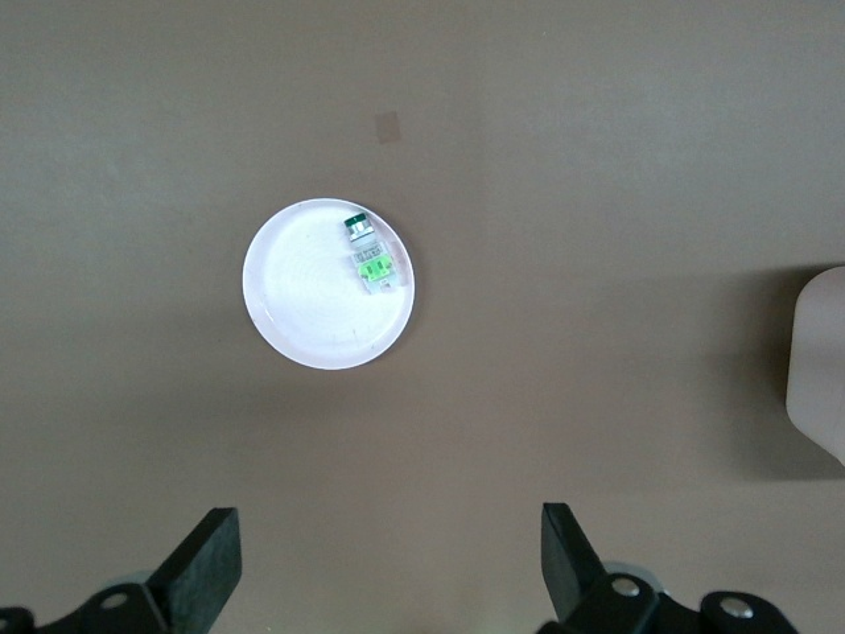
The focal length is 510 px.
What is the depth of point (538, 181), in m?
0.537
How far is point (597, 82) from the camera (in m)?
0.516
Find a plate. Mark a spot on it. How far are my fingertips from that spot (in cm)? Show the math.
Where the fingertips would meet: pixel (394, 516), depth ≈ 16.4 cm
Plate: pixel (312, 307), depth ≈ 56.5 cm
Ahead = object depth - fingertip depth = 56.5 - 16.4 = 40.1 cm
Right of the fingertips ≈ -11.6 cm
Down from the fingertips ≈ -8.0 cm
Total distance = √(ahead² + right² + down²) = √(40.1² + (-11.6)² + (-8.0)²) = 42.5 cm
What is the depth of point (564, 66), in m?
0.513
